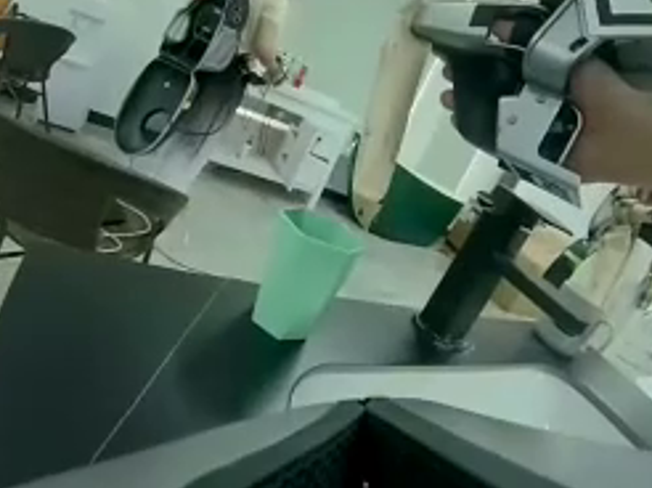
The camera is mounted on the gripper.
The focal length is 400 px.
the cup end-to-end length:
11 cm.
which nearer the cup vs the black tap:
The cup.
object width the cup:
6 cm.
